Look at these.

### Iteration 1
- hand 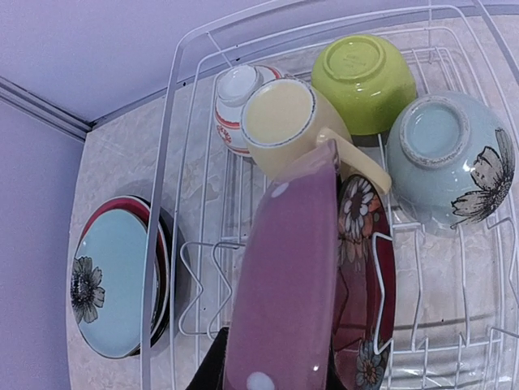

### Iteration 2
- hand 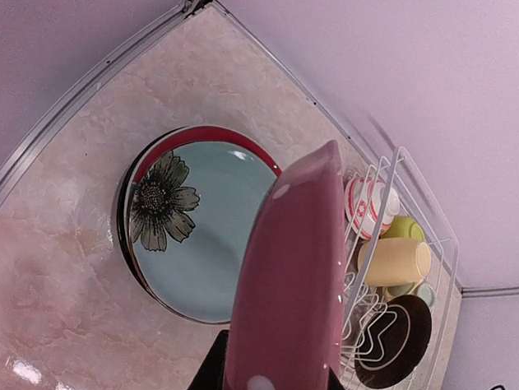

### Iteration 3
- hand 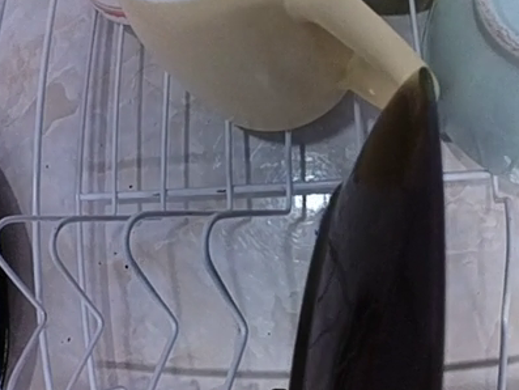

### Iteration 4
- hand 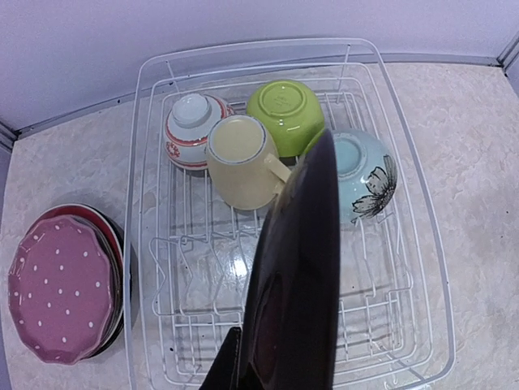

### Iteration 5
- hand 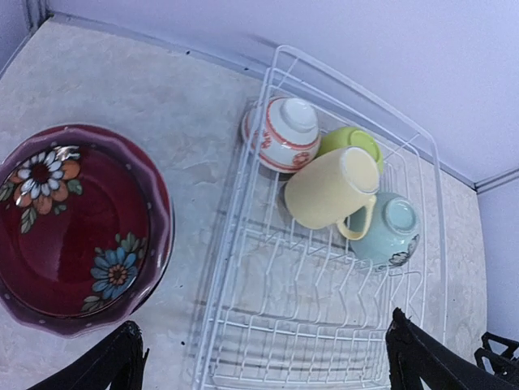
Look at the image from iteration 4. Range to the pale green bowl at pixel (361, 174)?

28.2 centimetres

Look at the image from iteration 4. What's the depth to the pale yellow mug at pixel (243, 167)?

26.1 centimetres

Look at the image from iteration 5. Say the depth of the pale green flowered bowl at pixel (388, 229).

34.1 centimetres

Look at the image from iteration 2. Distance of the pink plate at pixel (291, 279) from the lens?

6.8 centimetres

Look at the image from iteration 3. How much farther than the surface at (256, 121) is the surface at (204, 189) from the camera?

5.4 centimetres

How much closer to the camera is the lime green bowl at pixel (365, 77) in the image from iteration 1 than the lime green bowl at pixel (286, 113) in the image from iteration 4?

10.7 centimetres

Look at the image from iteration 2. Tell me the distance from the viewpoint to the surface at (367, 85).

45.5 centimetres

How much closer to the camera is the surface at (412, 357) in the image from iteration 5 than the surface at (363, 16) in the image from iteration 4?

31.8 centimetres

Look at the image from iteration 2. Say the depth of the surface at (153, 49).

34.0 centimetres

